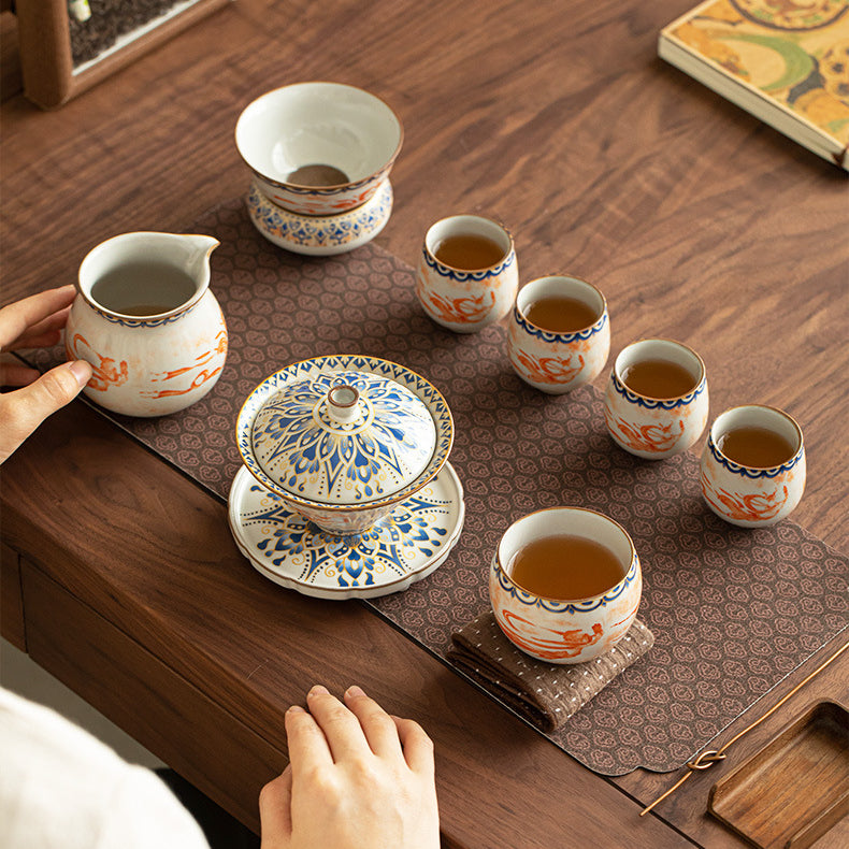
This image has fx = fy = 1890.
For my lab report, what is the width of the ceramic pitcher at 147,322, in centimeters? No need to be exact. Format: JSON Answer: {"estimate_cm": 9}
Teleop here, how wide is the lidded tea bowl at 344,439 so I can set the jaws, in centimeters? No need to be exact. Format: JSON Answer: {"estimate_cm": 10}
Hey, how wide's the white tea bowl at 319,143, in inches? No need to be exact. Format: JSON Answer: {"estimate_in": 4}
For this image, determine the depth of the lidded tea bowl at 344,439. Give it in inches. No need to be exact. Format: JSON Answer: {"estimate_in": 34}
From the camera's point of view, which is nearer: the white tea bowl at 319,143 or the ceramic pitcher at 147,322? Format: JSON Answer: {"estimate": "ceramic pitcher"}
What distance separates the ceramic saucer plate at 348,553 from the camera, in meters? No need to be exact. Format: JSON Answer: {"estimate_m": 0.91}
